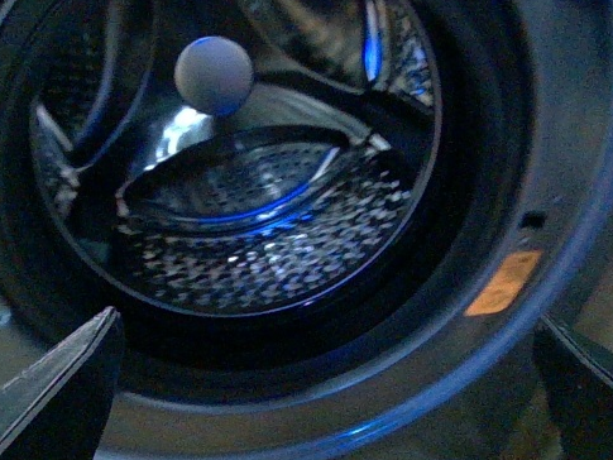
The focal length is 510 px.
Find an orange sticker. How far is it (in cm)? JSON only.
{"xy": [504, 282], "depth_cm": 37.2}
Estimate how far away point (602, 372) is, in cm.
8.0
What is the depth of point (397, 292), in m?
0.442
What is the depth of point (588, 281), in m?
0.400
